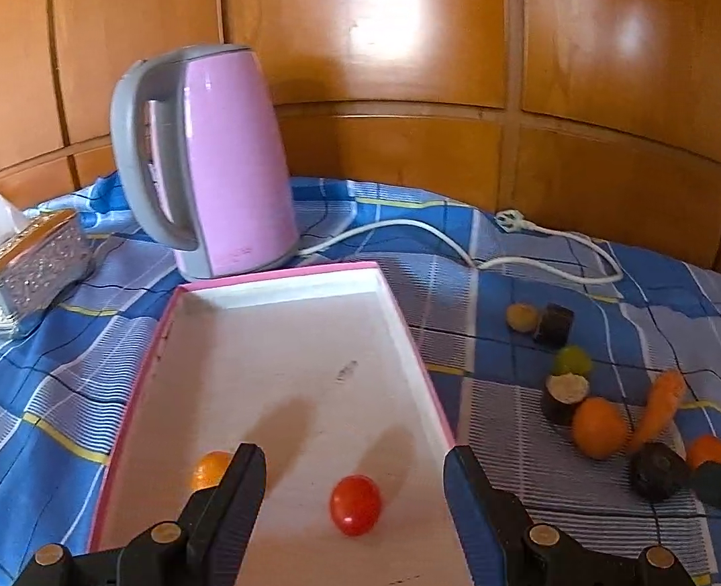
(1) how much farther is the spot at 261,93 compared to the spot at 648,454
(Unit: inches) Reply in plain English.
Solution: By about 6.7 inches.
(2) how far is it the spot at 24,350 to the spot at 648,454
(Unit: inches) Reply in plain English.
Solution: Straight line: 22.1 inches.
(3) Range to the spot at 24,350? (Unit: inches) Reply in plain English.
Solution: Depth: 13.1 inches.
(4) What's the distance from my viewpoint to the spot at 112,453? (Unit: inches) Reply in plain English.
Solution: It's 7.4 inches away.
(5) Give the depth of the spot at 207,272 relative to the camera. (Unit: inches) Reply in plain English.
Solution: The depth is 15.5 inches.
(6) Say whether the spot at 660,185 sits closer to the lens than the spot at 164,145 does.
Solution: No.
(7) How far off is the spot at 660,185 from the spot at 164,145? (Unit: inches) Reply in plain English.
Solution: I get 24.1 inches.
